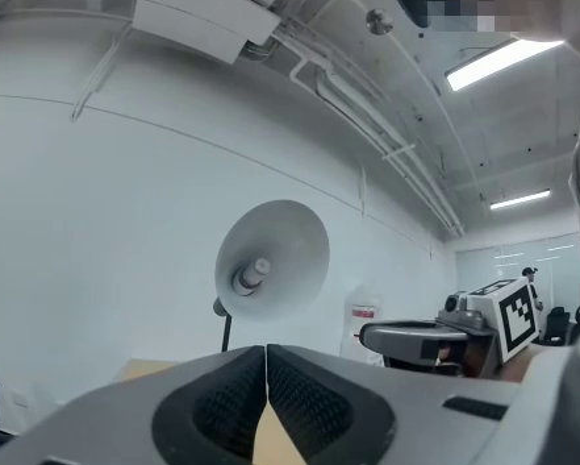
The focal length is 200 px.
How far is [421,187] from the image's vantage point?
101.15 inches

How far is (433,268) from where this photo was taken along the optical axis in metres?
3.547

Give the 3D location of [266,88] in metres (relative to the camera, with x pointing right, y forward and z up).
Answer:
(-0.191, 1.713, 1.410)

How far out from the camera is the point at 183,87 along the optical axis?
1.188 m

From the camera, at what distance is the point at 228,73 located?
1477mm

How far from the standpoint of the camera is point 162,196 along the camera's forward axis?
0.989 metres

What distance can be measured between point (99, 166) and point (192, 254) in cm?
75.4

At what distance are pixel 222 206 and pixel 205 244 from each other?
0.902 ft

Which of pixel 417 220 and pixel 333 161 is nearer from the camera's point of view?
pixel 333 161

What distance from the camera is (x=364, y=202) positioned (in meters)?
2.253

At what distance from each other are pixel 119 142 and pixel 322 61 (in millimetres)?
1560

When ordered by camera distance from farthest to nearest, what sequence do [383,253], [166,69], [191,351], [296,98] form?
1. [383,253]
2. [296,98]
3. [166,69]
4. [191,351]

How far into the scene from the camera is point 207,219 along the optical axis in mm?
1133

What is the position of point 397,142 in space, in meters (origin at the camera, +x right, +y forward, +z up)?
(1.146, 1.921, 0.934)

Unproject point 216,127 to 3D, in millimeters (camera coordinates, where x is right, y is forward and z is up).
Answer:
(-515, 1293, 779)

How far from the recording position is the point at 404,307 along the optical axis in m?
2.472

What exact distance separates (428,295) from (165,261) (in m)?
3.966

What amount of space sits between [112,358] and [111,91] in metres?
1.655

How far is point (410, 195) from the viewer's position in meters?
3.351

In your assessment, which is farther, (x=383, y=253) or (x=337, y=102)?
(x=383, y=253)

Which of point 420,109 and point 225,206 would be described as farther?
point 420,109

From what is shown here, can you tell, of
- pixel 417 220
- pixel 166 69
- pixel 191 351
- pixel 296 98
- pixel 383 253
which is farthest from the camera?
pixel 417 220

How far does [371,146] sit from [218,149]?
7.645 feet
